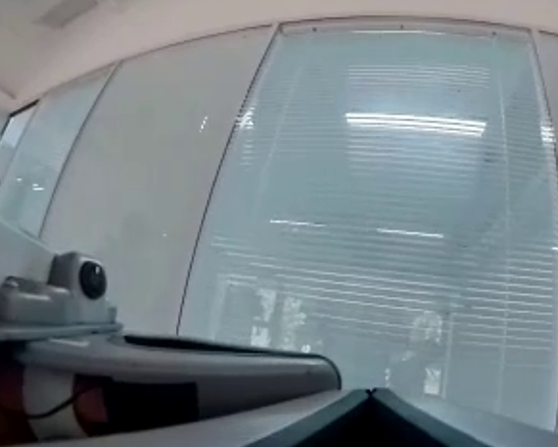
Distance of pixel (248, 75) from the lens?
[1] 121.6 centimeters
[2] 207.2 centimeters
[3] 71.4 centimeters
[1]
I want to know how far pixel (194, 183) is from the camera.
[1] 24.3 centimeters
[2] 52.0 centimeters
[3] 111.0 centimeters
[3]
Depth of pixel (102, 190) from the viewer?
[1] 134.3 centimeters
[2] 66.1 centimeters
[1]
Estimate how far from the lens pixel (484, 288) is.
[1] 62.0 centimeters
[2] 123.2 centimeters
[1]
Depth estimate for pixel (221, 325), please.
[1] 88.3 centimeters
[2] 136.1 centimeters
[1]
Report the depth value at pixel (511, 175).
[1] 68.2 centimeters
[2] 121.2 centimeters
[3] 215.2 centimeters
[1]
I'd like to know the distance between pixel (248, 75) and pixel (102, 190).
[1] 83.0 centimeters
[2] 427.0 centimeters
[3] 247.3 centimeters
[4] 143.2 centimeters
[1]
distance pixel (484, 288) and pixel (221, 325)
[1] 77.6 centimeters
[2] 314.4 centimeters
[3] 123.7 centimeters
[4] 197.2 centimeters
[1]
